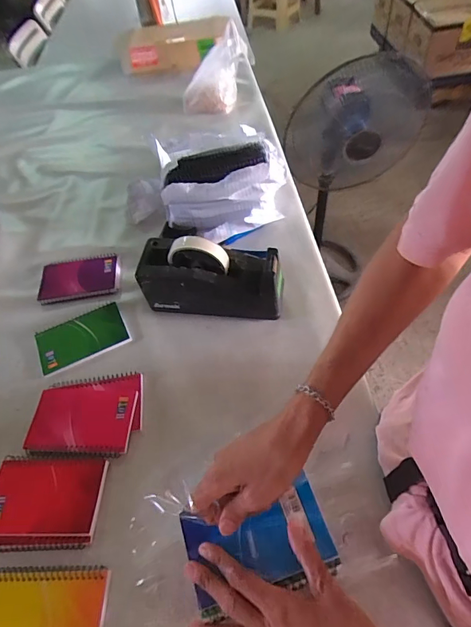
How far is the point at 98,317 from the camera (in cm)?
59.7

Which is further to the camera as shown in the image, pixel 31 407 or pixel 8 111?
pixel 8 111

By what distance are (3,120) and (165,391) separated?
3.409 feet

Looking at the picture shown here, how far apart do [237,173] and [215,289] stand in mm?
188

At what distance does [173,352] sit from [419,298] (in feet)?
1.108

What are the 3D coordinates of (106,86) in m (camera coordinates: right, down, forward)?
(-0.349, -0.616, 1.071)

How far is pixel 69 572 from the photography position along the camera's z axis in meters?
0.403

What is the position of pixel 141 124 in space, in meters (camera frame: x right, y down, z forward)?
(-0.230, -0.463, 0.968)

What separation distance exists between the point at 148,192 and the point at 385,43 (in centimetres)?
207.6

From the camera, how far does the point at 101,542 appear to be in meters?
0.417

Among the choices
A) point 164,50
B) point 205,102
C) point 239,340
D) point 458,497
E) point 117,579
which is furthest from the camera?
point 164,50

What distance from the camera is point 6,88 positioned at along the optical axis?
1.219m

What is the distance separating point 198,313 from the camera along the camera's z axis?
59.1 cm

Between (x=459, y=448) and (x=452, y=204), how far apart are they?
0.163m

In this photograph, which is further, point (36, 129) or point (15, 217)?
point (36, 129)

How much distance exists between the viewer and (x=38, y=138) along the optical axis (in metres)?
0.938

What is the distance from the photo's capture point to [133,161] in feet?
2.853

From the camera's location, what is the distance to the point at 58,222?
29.82 inches

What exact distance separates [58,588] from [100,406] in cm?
19.2

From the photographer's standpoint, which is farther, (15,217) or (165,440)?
(15,217)

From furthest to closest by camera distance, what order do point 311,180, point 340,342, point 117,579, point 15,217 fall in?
1. point 311,180
2. point 15,217
3. point 117,579
4. point 340,342

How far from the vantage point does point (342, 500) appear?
0.431 meters

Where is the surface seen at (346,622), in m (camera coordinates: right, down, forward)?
(0.084, 0.233, 0.297)
